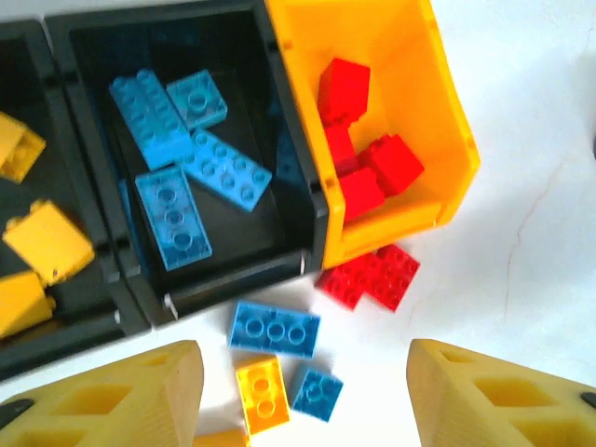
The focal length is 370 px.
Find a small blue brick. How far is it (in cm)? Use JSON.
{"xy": [177, 225], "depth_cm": 24.6}
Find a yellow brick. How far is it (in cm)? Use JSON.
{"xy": [44, 237], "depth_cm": 21.6}
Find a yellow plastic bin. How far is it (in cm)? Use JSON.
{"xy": [392, 36], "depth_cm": 28.7}
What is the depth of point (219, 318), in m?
0.27
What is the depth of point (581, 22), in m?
0.41
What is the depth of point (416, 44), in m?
0.27
